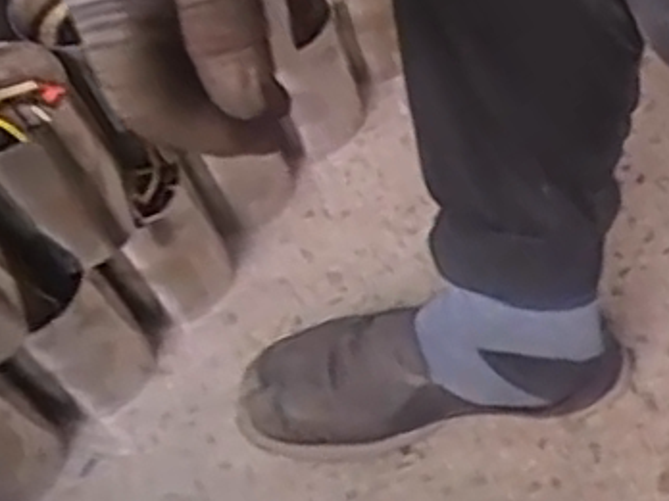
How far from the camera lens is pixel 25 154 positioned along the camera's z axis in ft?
2.255

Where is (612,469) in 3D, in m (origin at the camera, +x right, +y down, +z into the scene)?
(0.196, 0.156, 0.750)

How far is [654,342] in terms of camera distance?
0.789 m

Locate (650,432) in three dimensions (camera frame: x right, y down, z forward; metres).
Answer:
(0.227, 0.133, 0.759)

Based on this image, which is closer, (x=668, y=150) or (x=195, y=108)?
(x=195, y=108)

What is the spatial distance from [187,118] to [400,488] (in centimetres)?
44.3

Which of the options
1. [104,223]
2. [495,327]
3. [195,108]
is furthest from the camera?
[104,223]

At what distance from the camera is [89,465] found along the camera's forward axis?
2.806 feet

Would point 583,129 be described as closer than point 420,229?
Yes

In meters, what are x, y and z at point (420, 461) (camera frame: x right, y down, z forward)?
(0.063, 0.152, 0.791)

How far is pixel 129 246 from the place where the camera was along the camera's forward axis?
807mm

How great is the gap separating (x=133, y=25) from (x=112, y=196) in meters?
0.375

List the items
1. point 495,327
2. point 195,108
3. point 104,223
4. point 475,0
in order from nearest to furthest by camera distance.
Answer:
1. point 195,108
2. point 475,0
3. point 495,327
4. point 104,223

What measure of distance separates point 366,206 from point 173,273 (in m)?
0.162

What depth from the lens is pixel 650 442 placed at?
29.71 inches

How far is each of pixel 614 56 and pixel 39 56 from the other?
382 mm

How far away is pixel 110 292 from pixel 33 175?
0.139 meters

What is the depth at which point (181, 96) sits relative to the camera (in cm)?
40.9

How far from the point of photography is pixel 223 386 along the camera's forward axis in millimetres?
872

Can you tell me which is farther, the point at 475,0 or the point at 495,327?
the point at 495,327

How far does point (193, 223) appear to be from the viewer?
32.84 inches

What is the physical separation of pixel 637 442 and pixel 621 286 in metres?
0.129

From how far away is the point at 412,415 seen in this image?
0.751 m
